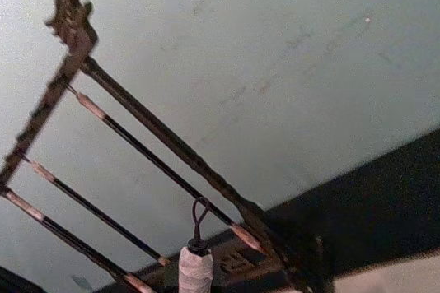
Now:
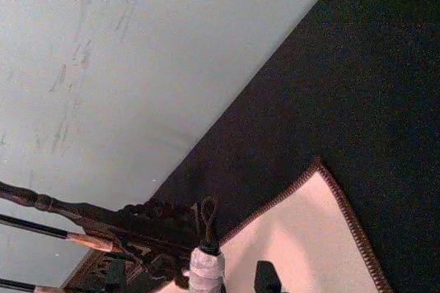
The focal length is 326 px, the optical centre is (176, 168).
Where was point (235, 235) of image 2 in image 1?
[356, 275]
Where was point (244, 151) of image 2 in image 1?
[378, 206]
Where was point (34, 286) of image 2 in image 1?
[159, 256]
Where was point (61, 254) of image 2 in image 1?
hidden
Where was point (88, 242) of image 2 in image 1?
[244, 234]
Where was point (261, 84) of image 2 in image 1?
[409, 155]
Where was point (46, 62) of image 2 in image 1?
[232, 80]
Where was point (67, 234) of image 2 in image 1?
[231, 221]
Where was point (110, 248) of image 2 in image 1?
[257, 246]
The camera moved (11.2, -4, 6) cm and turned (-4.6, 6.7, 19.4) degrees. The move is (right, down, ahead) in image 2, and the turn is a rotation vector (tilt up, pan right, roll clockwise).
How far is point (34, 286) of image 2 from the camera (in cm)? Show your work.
Match in image 1: (159, 256)
Lens distortion: small
Corrected for the turn = (159, 256) rotated by (4.6, -6.7, -19.4) degrees = (147, 236)
Shift in x = 147 - 34 = 113 px
Pixels from centre = 147 - 176 = -29 px
Depth = (focal length × move right - pixels from centre × move ahead) / shift = (326 × 11.2 - (-29) × 6) / 113 = (3651.2 - (-174)) / 113 = 3825.2 / 113 = 33.9 cm
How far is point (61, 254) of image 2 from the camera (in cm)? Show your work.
Match in image 1: hidden, so can't triangulate
Depth ≈ 63.5 cm
